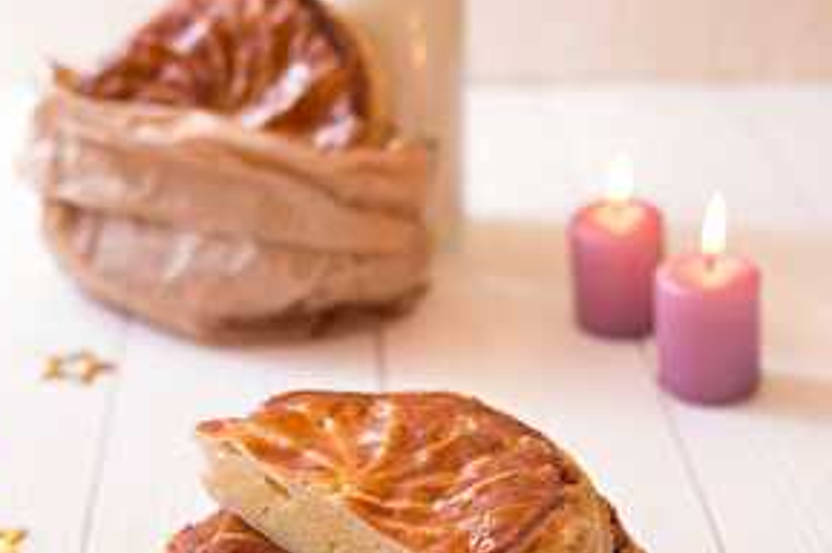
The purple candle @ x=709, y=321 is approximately 3.2 cm in width.
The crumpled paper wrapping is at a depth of 105.1 cm.
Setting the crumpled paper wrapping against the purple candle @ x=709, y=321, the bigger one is the crumpled paper wrapping.
